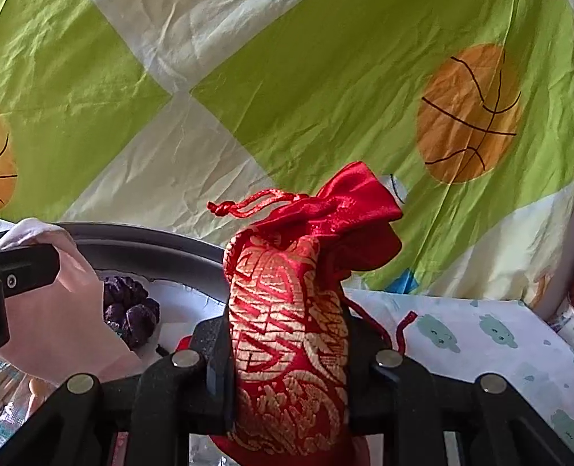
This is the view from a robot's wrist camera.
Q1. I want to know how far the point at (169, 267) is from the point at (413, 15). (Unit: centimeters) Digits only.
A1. 34

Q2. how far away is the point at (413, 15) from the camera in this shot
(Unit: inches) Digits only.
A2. 11

